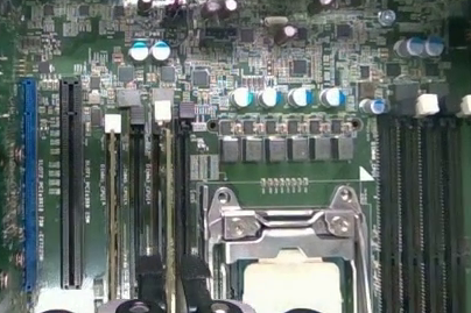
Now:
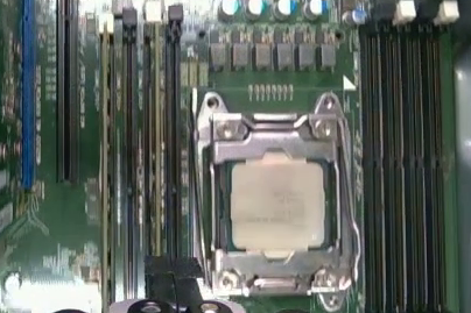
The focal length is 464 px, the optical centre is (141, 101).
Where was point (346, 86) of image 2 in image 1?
[363, 177]
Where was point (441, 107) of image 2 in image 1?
[462, 200]
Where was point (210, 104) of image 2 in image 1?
[221, 198]
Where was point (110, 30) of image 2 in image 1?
[117, 130]
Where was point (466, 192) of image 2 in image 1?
out of view
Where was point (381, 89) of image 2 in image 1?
[400, 180]
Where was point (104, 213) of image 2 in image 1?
out of view
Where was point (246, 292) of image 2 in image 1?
out of view
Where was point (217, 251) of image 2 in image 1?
out of view
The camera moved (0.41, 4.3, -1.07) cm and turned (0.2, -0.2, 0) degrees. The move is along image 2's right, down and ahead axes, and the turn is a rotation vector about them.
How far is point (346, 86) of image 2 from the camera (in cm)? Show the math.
In image 1: (363, 177)
Lens distortion: small
With the camera's turn undone = (363, 177) rotated by (-0.2, 0.2, 0) degrees = (365, 179)
Parallax in y = 179 - 86 = 93 px
Pixels from centre = 179 - 101 = 78 px
Depth = (focal length · move down - pixels from centre · move ahead) / parallax = (464 · 4.3 - 78 · (-1.07)) / 93 = (1995.2 - (-83.46)) / 93 = 2078.66 / 93 = 22.4 cm
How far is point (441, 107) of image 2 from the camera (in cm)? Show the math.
In image 1: (462, 200)
Lens distortion: too large to triangulate
Depth ≈ 21.8 cm
